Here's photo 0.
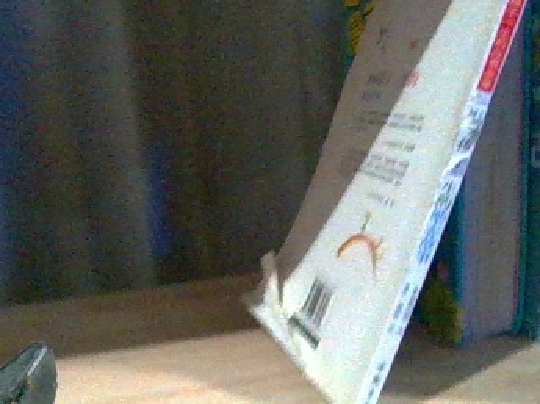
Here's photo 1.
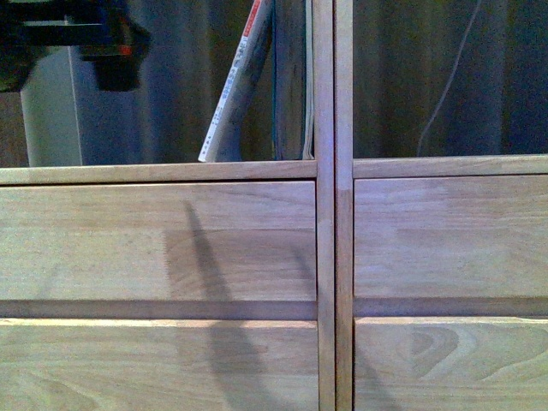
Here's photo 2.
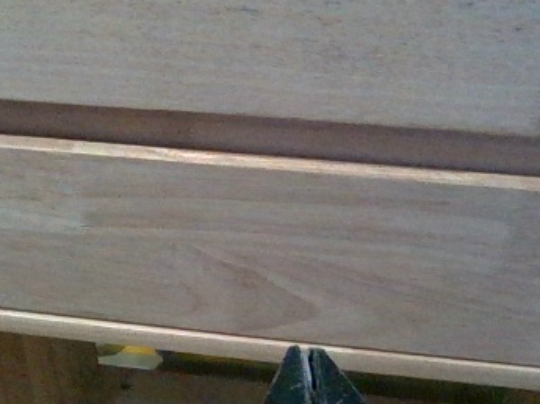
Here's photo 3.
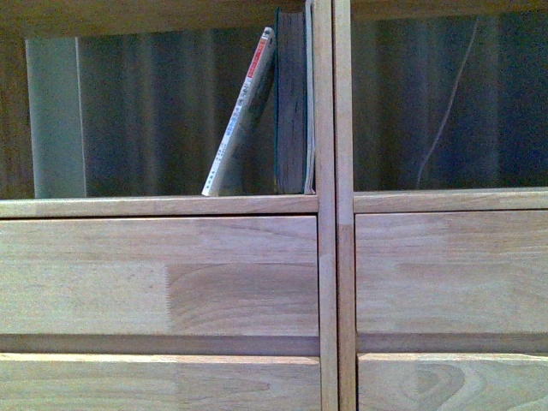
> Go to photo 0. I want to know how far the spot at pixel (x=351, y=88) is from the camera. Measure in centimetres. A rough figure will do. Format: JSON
{"result_cm": 38}
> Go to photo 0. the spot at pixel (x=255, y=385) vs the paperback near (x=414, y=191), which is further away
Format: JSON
{"result": "spot at pixel (x=255, y=385)"}
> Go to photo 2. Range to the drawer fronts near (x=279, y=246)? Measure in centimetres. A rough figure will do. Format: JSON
{"result_cm": 38}
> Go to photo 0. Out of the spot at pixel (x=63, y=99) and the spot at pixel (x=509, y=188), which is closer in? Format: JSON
{"result": "spot at pixel (x=509, y=188)"}
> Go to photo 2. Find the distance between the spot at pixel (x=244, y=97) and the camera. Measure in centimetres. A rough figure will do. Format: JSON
{"result_cm": 34}
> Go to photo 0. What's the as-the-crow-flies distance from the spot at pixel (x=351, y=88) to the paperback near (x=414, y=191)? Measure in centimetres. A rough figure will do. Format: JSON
{"result_cm": 13}
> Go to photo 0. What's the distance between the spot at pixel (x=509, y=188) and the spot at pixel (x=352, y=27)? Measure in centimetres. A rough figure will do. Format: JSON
{"result_cm": 17}
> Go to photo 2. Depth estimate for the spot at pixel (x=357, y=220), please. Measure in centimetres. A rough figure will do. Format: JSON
{"result_cm": 37}
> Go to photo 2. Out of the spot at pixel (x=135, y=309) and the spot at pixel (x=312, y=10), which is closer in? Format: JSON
{"result": "spot at pixel (x=312, y=10)"}
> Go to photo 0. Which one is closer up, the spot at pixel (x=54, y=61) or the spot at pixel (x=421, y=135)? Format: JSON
{"result": "spot at pixel (x=421, y=135)"}
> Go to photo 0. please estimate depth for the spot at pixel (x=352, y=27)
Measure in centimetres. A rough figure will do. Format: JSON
{"result_cm": 44}
